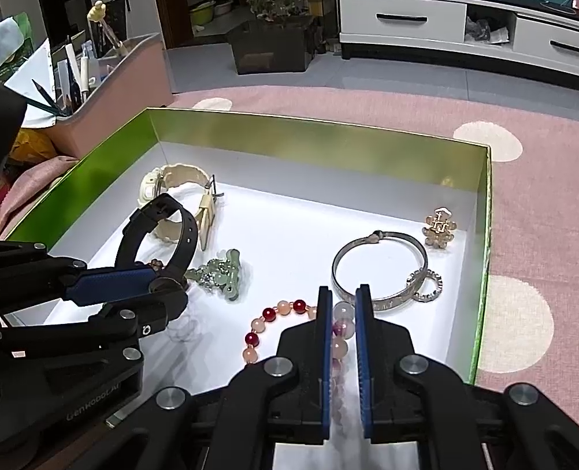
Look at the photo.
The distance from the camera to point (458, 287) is 8 inches.
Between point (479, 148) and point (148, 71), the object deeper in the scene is point (148, 71).
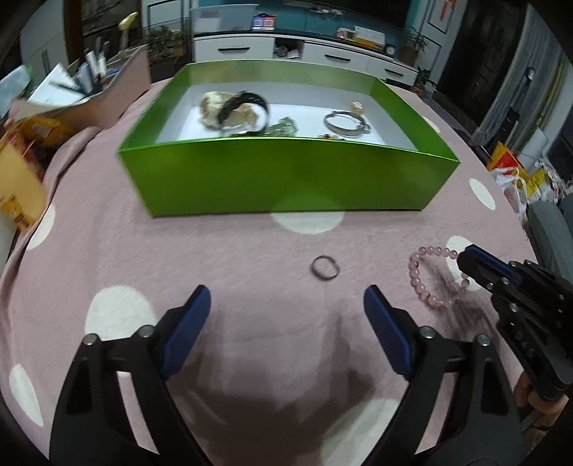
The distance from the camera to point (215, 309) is 5 inches.
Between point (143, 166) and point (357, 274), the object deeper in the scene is point (357, 274).
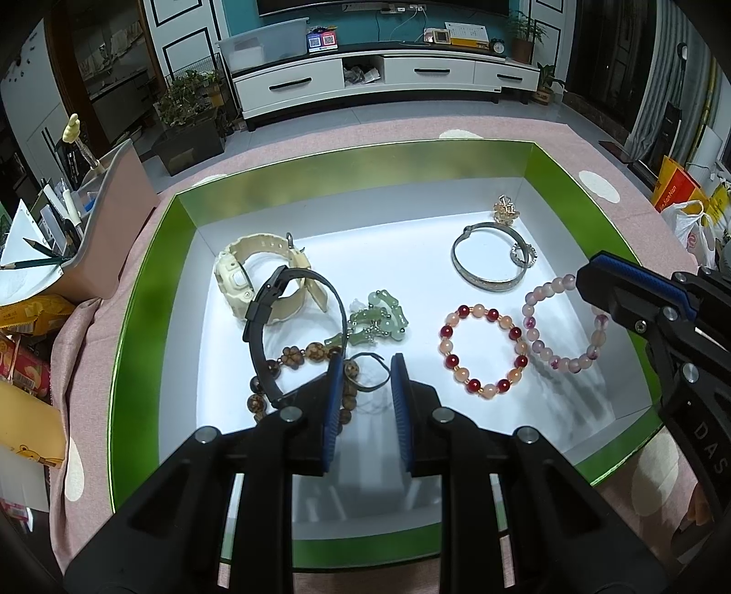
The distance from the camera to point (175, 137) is 42 inches.
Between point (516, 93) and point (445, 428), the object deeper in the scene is point (516, 93).
